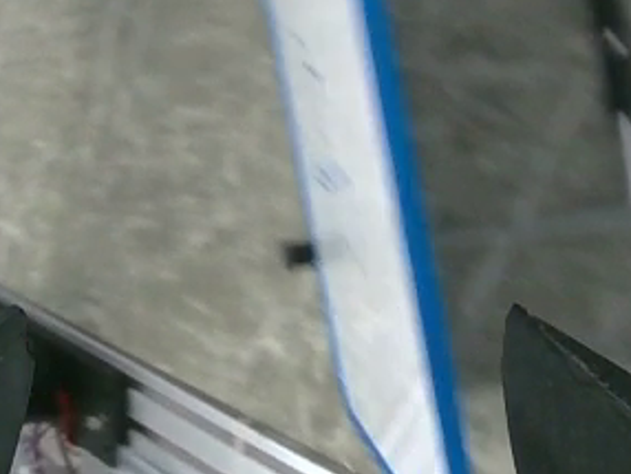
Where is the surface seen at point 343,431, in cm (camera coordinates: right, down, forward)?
(1.4, 9.8, 44.2)

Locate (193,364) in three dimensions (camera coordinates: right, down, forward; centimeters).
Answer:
(-7.4, 7.7, 52.0)

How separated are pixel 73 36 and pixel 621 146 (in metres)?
0.365

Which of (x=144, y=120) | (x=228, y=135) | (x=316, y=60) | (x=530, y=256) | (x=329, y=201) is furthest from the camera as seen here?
(x=144, y=120)

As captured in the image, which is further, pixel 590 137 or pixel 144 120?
pixel 144 120

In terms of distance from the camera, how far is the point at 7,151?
63.4cm

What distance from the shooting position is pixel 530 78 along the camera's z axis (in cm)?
33.6

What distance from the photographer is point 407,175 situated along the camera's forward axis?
195 mm

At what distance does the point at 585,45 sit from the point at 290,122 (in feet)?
0.502

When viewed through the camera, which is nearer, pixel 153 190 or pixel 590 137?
pixel 590 137

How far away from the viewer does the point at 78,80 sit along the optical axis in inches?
21.76

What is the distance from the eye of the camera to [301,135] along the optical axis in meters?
0.380

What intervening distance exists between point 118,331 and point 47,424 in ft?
0.394

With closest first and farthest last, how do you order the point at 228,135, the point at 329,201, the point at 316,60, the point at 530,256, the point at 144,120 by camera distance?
the point at 316,60 < the point at 329,201 < the point at 530,256 < the point at 228,135 < the point at 144,120

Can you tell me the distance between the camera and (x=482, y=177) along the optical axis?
0.358 meters

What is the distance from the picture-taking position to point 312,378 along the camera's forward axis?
1.475 ft

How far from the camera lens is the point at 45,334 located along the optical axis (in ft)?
2.074

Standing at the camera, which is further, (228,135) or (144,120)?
(144,120)

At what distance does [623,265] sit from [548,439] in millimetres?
217

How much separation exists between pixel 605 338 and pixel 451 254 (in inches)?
2.91

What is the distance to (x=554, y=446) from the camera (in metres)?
0.119

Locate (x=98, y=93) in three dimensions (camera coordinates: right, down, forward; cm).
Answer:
(-13.6, -9.0, 53.9)

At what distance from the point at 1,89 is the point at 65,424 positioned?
247mm
